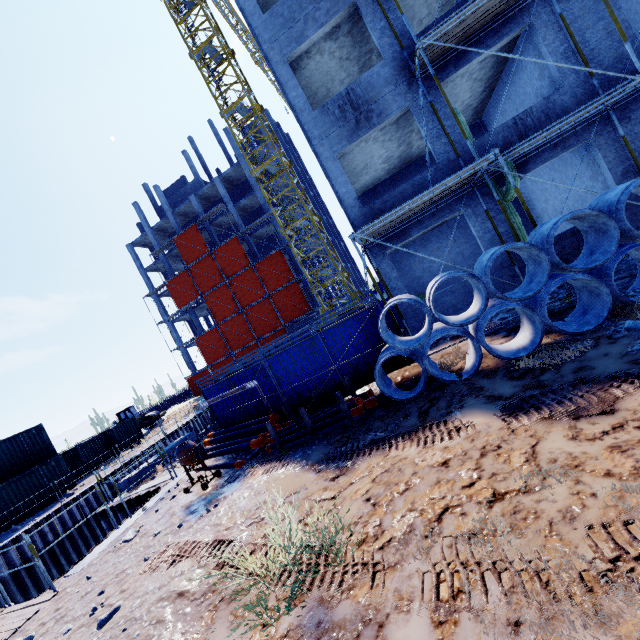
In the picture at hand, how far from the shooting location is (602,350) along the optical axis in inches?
214

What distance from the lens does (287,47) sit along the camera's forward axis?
38.4 ft

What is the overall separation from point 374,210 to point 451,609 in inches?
437

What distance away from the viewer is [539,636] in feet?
7.64

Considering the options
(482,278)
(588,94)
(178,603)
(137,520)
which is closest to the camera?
(178,603)

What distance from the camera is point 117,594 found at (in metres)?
5.63

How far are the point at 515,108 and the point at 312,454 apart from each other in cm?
1608

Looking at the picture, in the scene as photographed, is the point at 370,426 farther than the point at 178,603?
Yes

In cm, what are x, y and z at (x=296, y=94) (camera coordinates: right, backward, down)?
(-87, -1186, -836)

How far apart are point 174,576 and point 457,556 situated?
448 centimetres

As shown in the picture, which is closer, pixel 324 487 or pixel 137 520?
pixel 324 487

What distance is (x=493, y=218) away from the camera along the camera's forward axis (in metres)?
10.8

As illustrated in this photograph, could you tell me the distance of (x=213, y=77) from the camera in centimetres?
2633

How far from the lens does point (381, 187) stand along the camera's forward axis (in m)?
19.1

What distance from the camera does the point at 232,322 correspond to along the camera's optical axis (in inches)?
1533

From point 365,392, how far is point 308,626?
5.35 meters

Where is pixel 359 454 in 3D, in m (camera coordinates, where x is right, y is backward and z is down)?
(0.80, -6.45, 2.71)

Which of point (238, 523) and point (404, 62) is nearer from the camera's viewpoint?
point (238, 523)

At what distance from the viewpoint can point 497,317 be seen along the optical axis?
31.5 feet

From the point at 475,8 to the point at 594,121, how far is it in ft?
16.0

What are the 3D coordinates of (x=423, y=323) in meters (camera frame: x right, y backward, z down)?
(3.77, -11.64, 0.13)

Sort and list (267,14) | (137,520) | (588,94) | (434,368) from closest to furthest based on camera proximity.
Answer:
(434,368), (137,520), (588,94), (267,14)

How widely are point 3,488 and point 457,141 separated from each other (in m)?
29.6
